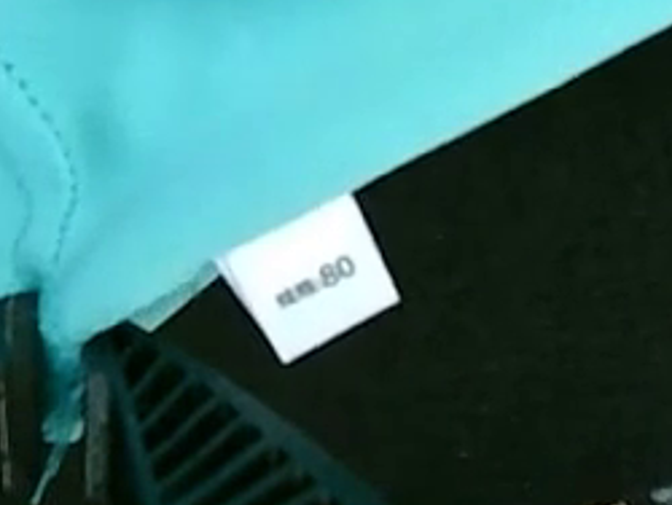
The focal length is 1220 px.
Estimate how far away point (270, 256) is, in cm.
17.1
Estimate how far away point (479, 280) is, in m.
0.180
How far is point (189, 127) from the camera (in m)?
0.149
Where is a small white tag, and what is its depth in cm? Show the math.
Location: (307, 275)
Opposite edges: (250, 313), (377, 248)
Size in pixels = sqrt((377 - 250)^2 + (313 - 248)^2) = 143 px
Real size ≈ 2.0 cm
Depth = focal length * real size / size in pixels = 1220 * 2.0 / 143 = 17.1 cm
